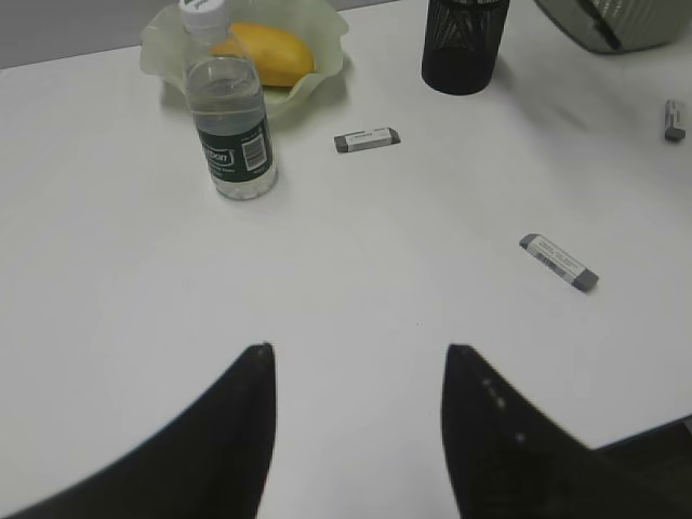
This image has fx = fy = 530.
Query: Vertical misalignment, gripper frame, to the bottle located at x=229, y=123: how much and which way in cm? No need to be exact. Number only. Use signs: + is up.
Result: 1
Query: Does the eraser located at x=559, y=263 lie closer than 85 centimetres to the tips of the claw?
Result: Yes.
Query: Going 20 centimetres along the direction the fingers point: short of the bottle located at x=229, y=123 still?
Result: Yes.
Query: Lateral offset, tool tip to the bottle located at x=229, y=123 in cm? No need to be exact. Number only. Positive means right.
Result: -10
